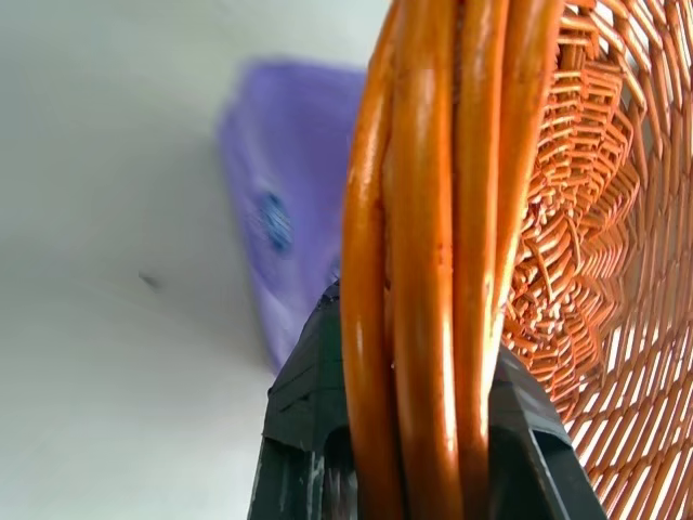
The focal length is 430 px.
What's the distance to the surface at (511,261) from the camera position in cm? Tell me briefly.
Estimated at 6.0 cm.
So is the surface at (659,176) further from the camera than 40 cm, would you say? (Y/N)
N
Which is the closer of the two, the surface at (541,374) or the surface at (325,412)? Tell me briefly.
The surface at (325,412) is closer.
